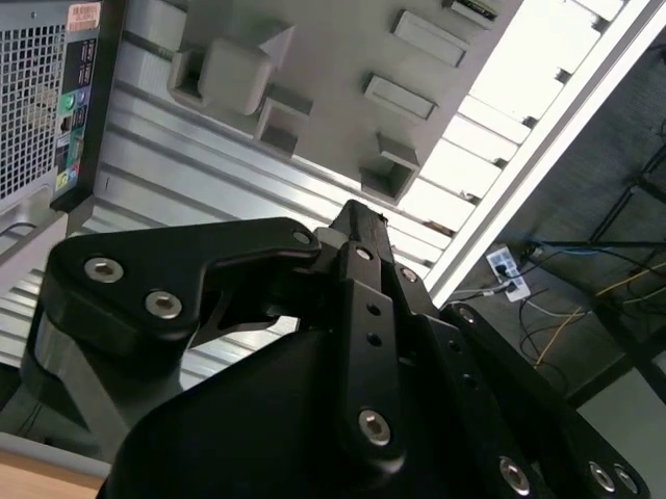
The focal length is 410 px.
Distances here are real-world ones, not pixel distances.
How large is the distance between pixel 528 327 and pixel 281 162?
4.741ft

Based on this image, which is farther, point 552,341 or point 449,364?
point 552,341

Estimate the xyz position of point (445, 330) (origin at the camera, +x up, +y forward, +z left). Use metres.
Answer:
(-0.021, 0.102, -0.028)

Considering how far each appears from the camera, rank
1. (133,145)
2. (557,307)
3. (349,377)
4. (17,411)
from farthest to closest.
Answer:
(17,411) → (557,307) → (133,145) → (349,377)

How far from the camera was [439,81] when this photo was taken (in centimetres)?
31.8

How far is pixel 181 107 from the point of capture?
0.34m

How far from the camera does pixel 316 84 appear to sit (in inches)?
12.75

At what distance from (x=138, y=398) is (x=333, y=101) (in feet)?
0.98

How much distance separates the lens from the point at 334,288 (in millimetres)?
108

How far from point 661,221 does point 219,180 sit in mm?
1428

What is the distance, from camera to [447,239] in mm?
404

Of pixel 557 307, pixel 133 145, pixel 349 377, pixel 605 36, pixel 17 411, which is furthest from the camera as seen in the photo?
pixel 17 411

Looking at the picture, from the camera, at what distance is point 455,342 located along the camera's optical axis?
0.322ft

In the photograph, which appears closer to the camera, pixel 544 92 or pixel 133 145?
pixel 544 92

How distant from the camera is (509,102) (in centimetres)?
33.3

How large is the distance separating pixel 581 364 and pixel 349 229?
1809 mm

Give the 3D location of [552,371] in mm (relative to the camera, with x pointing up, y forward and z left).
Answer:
(-500, 1629, -879)

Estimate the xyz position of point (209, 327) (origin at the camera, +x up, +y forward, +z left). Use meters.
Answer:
(-0.020, 0.100, 0.030)

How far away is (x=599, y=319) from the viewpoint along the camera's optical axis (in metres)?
1.35

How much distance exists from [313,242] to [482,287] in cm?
145.7

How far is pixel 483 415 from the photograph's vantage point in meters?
0.08

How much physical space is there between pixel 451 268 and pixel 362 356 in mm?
362

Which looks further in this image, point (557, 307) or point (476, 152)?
point (557, 307)
